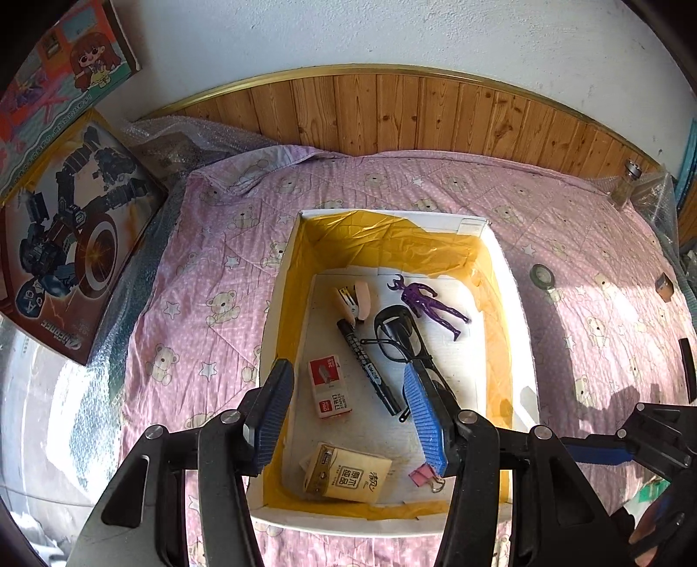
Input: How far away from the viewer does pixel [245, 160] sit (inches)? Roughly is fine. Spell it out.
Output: Twenty inches.
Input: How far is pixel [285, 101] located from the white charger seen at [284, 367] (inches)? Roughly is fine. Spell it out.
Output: Not found.
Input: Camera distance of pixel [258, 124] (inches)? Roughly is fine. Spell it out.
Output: Twenty inches.
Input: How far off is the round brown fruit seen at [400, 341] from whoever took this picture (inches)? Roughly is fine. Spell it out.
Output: Round brown fruit not found.
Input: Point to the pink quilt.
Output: [209, 262]
